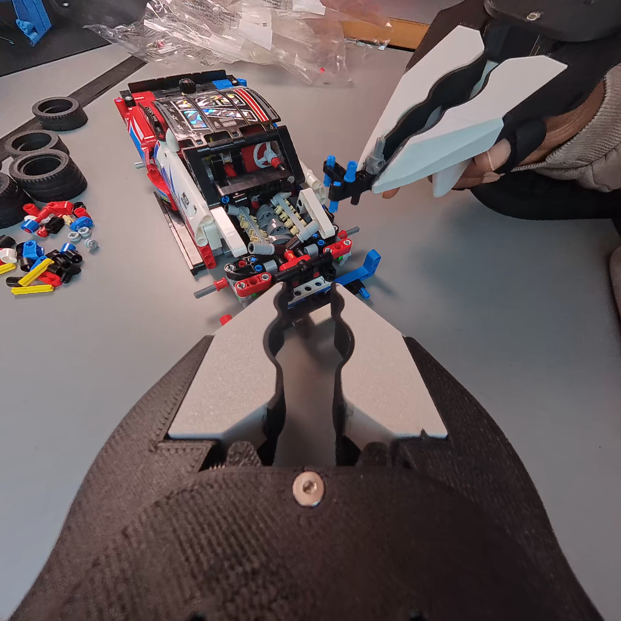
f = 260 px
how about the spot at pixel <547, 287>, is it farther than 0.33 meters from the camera No
